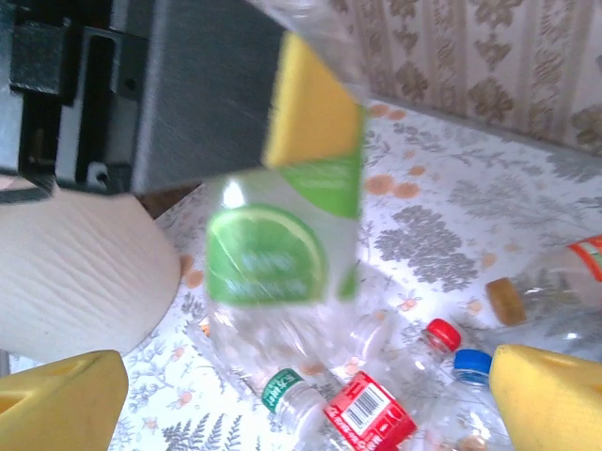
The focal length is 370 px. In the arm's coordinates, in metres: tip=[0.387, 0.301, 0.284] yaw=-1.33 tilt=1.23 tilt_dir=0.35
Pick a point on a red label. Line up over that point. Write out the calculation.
Red label: at (362, 413)
Where the gripper would land: below the picture
Offset right in the picture ≈ -0.022 m
Offset up in the picture ≈ 0.049 m
Picture right, in the arm's axes = (cos(yaw), sin(yaw)) = (cos(-1.33), sin(-1.33)) = (0.238, -0.971)
Picture up, in the arm's axes = (-sin(yaw), cos(yaw)) = (0.971, 0.238)
Move = offset right · picture right + offset up · picture up = -0.022 · (0.238, -0.971) + 0.049 · (0.971, 0.238) = (0.042, 0.033) m
New position = tip + move = (0.387, 0.301) + (0.042, 0.033) = (0.429, 0.334) m
Length of the move = √(0.042² + 0.033²) = 0.053 m
Lined up to begin with (within 0.02 m)? 0.053 ≥ 0.02, so no
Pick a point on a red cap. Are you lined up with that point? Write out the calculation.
Red cap: at (442, 333)
Where the gripper would land: below the picture
Offset right in the picture ≈ 0.051 m
Offset up in the picture ≈ 0.110 m
Picture right, in the arm's axes = (cos(yaw), sin(yaw)) = (cos(-1.33), sin(-1.33)) = (0.238, -0.971)
Picture up, in the arm's axes = (-sin(yaw), cos(yaw)) = (0.971, 0.238)
Move = offset right · picture right + offset up · picture up = 0.051 · (0.238, -0.971) + 0.110 · (0.971, 0.238) = (0.119, -0.023) m
New position = tip + move = (0.387, 0.301) + (0.119, -0.023) = (0.506, 0.278) m
Length of the move = √(0.119² + (-0.023)²) = 0.121 m
Lined up (within 0.02 m)? 0.121 ≥ 0.02, so no
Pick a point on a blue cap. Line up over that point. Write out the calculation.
Blue cap: at (472, 361)
Where the gripper would land: below the picture
Offset right in the picture ≈ 0.066 m
Offset up in the picture ≈ 0.082 m
Picture right, in the arm's axes = (cos(yaw), sin(yaw)) = (cos(-1.33), sin(-1.33)) = (0.238, -0.971)
Picture up, in the arm's axes = (-sin(yaw), cos(yaw)) = (0.971, 0.238)
Move = offset right · picture right + offset up · picture up = 0.066 · (0.238, -0.971) + 0.082 · (0.971, 0.238) = (0.095, -0.045) m
New position = tip + move = (0.387, 0.301) + (0.095, -0.045) = (0.482, 0.256) m
Length of the move = √(0.095² + (-0.045)²) = 0.105 m
Lined up to begin with (within 0.02 m)? 0.105 ≥ 0.02, so no
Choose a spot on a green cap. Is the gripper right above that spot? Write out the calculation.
Green cap: at (279, 383)
Where the gripper would land: below the picture
Offset right in the picture ≈ -0.095 m
Offset up in the picture ≈ 0.086 m
Picture right, in the arm's axes = (cos(yaw), sin(yaw)) = (cos(-1.33), sin(-1.33)) = (0.238, -0.971)
Picture up, in the arm's axes = (-sin(yaw), cos(yaw)) = (0.971, 0.238)
Move = offset right · picture right + offset up · picture up = -0.095 · (0.238, -0.971) + 0.086 · (0.971, 0.238) = (0.061, 0.113) m
New position = tip + move = (0.387, 0.301) + (0.061, 0.113) = (0.448, 0.414) m
Length of the move = √(0.061² + 0.113²) = 0.128 m
Lined up (within 0.02 m)? 0.128 ≥ 0.02, so no
